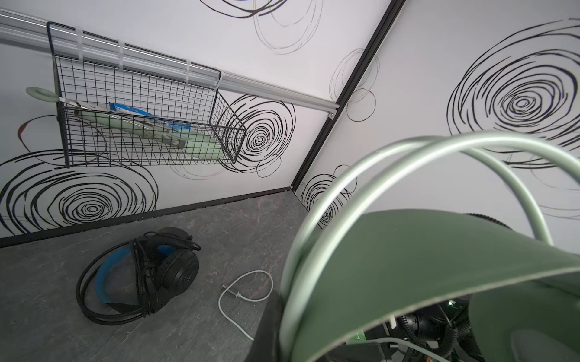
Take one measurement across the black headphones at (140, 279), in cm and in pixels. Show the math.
Real size ~ 18.2 cm
Edge pixels: (125, 242), (155, 313)
Size in the image = sqrt((155 - 125)**2 + (313 - 242)**2) = 77 px
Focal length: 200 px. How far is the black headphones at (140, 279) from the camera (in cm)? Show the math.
Depth = focal length * real size / size in the image = 200 * 18.2 / 77 = 47.3 cm
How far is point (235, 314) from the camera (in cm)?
51.8
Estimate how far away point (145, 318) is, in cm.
44.0
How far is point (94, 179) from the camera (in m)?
0.498
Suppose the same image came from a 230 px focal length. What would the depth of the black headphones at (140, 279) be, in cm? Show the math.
Depth = focal length * real size / size in the image = 230 * 18.2 / 77 = 54.4 cm
